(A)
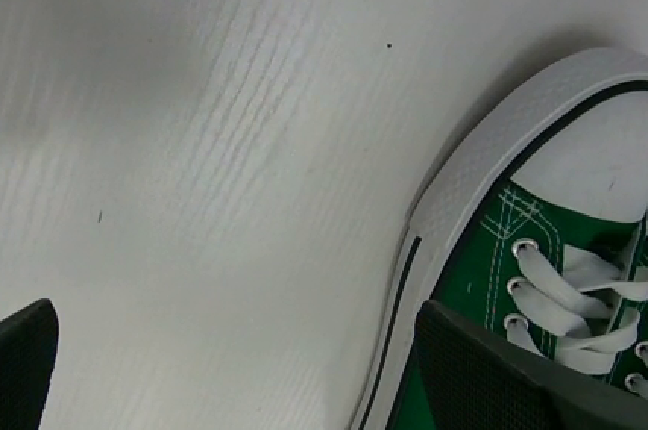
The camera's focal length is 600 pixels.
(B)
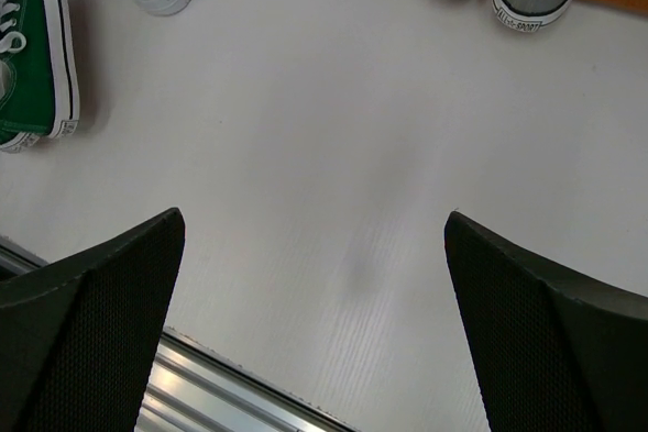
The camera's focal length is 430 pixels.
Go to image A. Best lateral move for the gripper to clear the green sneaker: left.
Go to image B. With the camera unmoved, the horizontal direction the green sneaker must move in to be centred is right.
